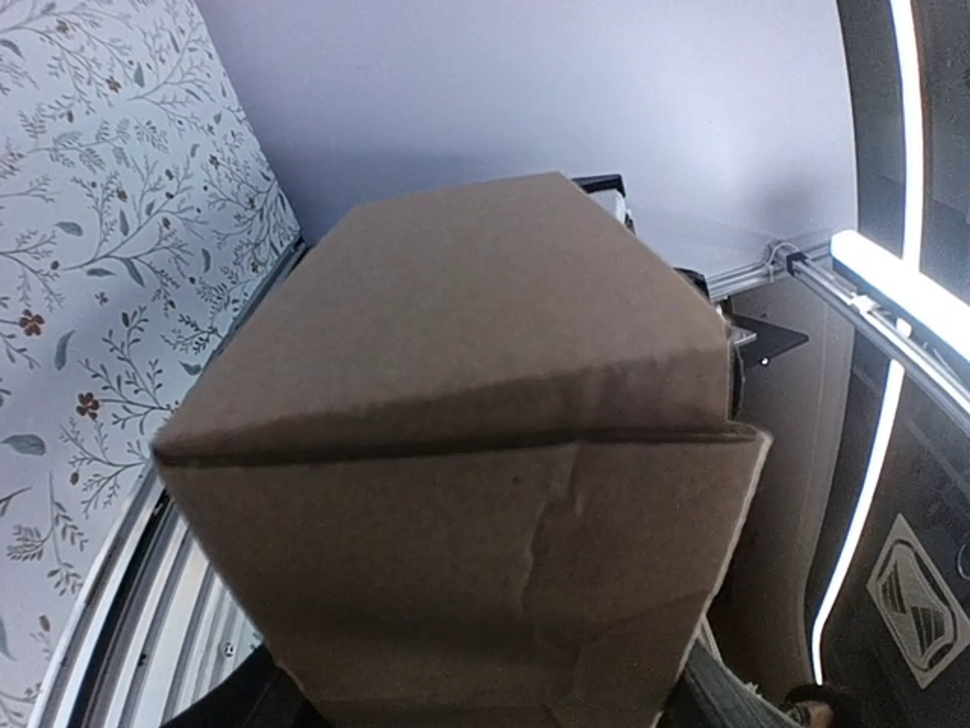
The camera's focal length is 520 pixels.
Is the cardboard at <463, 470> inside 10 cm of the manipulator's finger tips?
yes
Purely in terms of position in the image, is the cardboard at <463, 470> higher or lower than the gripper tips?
higher
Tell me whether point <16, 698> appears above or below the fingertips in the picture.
below
